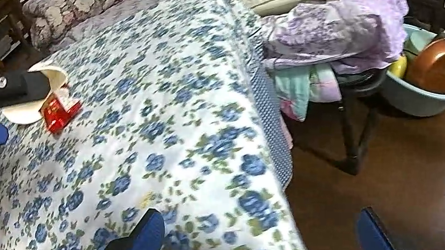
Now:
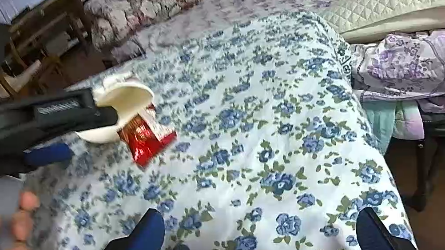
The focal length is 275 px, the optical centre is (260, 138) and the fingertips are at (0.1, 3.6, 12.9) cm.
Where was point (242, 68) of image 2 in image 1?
[142, 44]
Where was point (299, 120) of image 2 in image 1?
[177, 77]
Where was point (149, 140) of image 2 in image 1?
[59, 112]
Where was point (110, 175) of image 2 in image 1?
[33, 148]
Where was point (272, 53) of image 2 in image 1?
[169, 27]
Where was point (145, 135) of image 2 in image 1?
[55, 107]
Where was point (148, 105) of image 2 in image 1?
[62, 84]
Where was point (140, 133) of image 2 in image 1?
[52, 107]
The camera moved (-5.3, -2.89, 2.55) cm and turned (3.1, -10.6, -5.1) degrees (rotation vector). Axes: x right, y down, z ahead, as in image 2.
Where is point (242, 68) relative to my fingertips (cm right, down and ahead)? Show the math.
Match in image 1: (142, 44)
Lens distortion: too large to triangulate
Depth ≈ 28.6 cm
Right of the camera ≈ -2.0 cm
Down from the camera ≈ -7.5 cm
From the fingertips = (right, down, depth) - fingertips = (-2.0, -7.5, 28.6) - (0.1, 3.6, 12.9) = (-2.1, -11.1, 15.7) cm
Between the fingers? no
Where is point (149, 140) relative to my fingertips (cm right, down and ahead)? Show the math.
Match in image 1: (59, 112)
Lens distortion: too large to triangulate
Depth ≈ 21.0 cm
Right of the camera ≈ -9.1 cm
Down from the camera ≈ 0.2 cm
From the fingertips = (right, down, depth) - fingertips = (-9.1, 0.2, 21.0) - (0.1, 3.6, 12.9) = (-9.2, -3.4, 8.1) cm
Between the fingers? no
